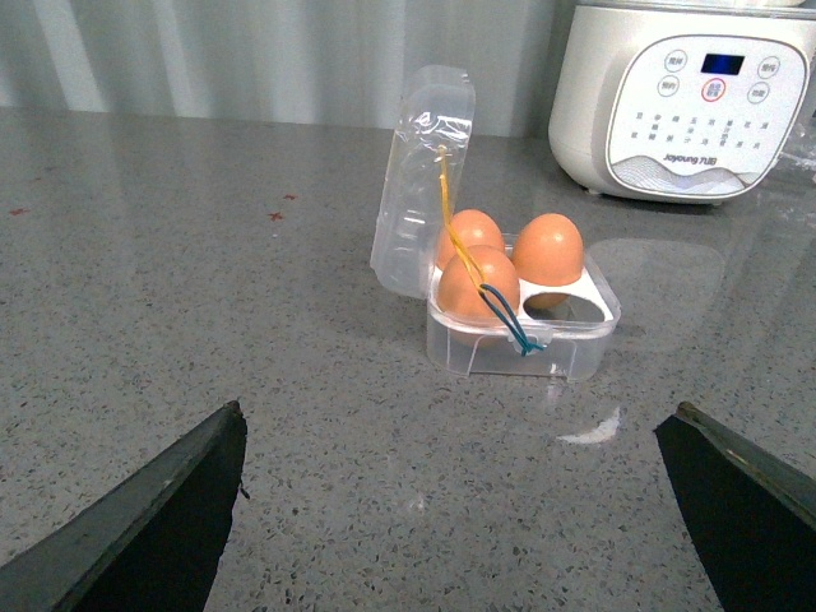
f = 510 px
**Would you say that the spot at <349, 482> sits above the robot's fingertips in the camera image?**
no

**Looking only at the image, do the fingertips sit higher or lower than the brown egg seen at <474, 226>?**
lower

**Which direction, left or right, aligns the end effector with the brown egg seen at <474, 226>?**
right

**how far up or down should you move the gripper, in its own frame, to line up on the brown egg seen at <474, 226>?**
down by 3.2 cm

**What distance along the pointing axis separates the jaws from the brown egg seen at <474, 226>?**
19.6 cm

